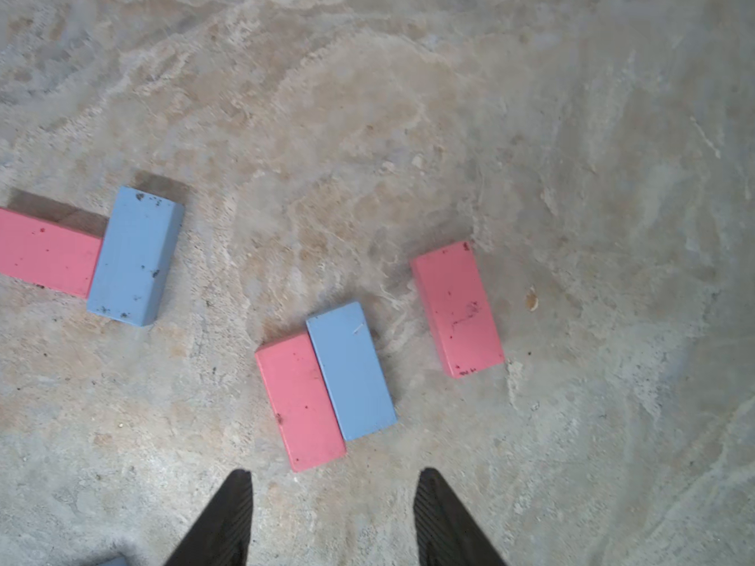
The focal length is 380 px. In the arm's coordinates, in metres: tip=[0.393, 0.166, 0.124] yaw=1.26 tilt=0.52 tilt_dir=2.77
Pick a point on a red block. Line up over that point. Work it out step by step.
Red block: at (287, 363)
Where the gripper would land: (326, 389)
Error right in the image ≈ -0.019 m
Error up in the image ≈ 0.012 m
Image right, in the arm's axes = (cos(yaw), sin(yaw)) = (cos(1.26), sin(1.26)) = (0.306, 0.952)
Image up, in the arm's axes = (-sin(yaw), cos(yaw)) = (-0.952, 0.306)
Move = error right × image right + error up × image up = -0.019 × (0.306, 0.952) + 0.012 × (-0.952, 0.306) = (-0.017, -0.014) m
Target = tip + move = (0.393, 0.166) + (-0.017, -0.014) = (0.376, 0.152) m
Distance to move = √((-0.017)² + (-0.014)²) = 0.022 m
Lined up before moving (within 0.02 m)? 0.022 ≥ 0.02, so no
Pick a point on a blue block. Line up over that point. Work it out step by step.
Blue block: at (340, 335)
Where the gripper would land: (326, 389)
Error right in the image ≈ 0.008 m
Error up in the image ≈ 0.026 m
Image right, in the arm's axes = (cos(yaw), sin(yaw)) = (cos(1.26), sin(1.26)) = (0.306, 0.952)
Image up, in the arm's axes = (-sin(yaw), cos(yaw)) = (-0.952, 0.306)
Move = error right × image right + error up × image up = 0.008 × (0.306, 0.952) + 0.026 × (-0.952, 0.306) = (-0.022, 0.016) m
Target = tip + move = (0.393, 0.166) + (-0.022, 0.016) = (0.371, 0.182) m
Distance to move = √((-0.022)² + 0.016²) = 0.027 m
Lined up before moving (within 0.02 m)? 0.027 ≥ 0.02, so no
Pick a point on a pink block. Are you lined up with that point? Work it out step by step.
Pink block: at (38, 251)
Where the gripper would land: (326, 389)
Error right in the image ≈ -0.141 m
Error up in the image ≈ 0.063 m
Image right, in the arm's axes = (cos(yaw), sin(yaw)) = (cos(1.26), sin(1.26)) = (0.306, 0.952)
Image up, in the arm's axes = (-sin(yaw), cos(yaw)) = (-0.952, 0.306)
Move = error right × image right + error up × image up = -0.141 × (0.306, 0.952) + 0.063 × (-0.952, 0.306) = (-0.103, -0.115) m
Target = tip + move = (0.393, 0.166) + (-0.103, -0.115) = (0.290, 0.051) m
Distance to move = √((-0.103)² + (-0.115)²) = 0.154 m
Lined up (within 0.02 m)? 0.154 ≥ 0.02, so no
